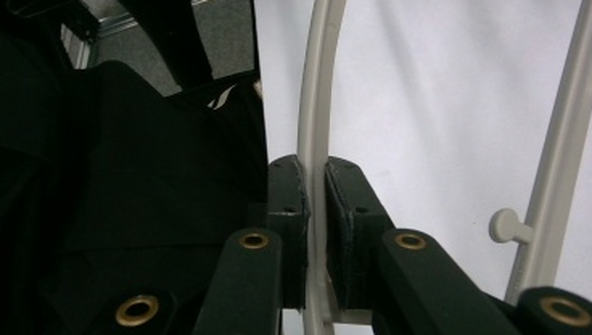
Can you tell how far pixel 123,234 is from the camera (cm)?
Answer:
about 25.0 centimetres
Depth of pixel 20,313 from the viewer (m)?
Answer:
about 0.238 metres
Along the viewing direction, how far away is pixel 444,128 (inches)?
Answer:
about 8.3 inches
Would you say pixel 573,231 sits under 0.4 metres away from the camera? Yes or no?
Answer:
yes
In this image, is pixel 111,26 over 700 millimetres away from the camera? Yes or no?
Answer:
yes
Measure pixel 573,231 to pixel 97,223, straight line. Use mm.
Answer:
about 294 millimetres
